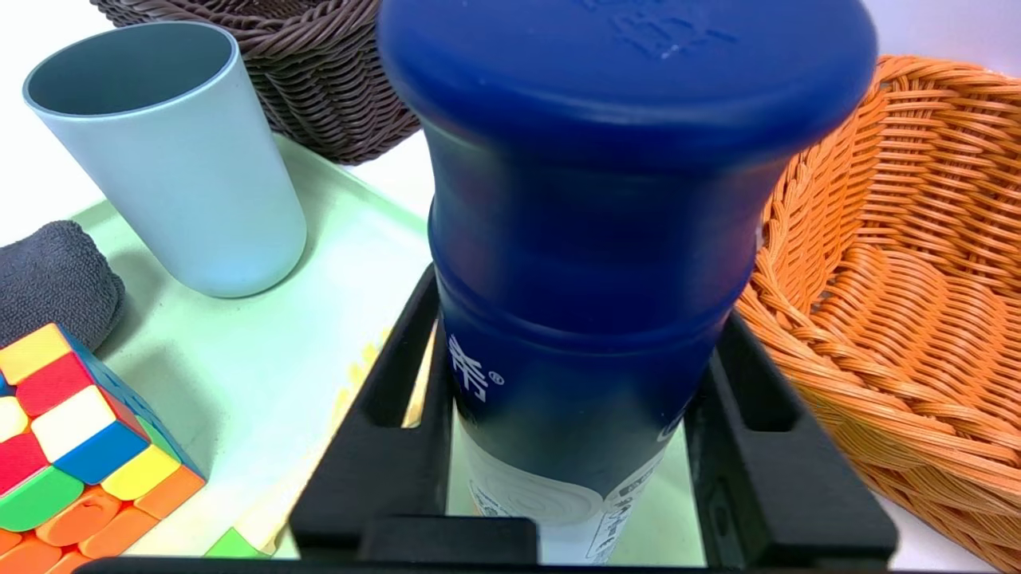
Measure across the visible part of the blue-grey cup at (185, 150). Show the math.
Real span ≈ 7.2 cm
Endpoints: (116, 209), (254, 93)
Span in pixels = √((254 − 116)² + (209 − 93)²) = 180 px
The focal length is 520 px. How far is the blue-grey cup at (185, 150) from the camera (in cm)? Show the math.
Distance from the camera = focal length × real span / span in pixels = 520 × 7.2 / 180 = 20.8 cm
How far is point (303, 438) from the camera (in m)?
0.215
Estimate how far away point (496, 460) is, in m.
0.109
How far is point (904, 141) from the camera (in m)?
0.241
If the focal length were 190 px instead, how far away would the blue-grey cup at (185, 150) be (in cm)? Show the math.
Distance from the camera = focal length × real span / span in pixels = 190 × 7.2 / 180 = 7.6 cm
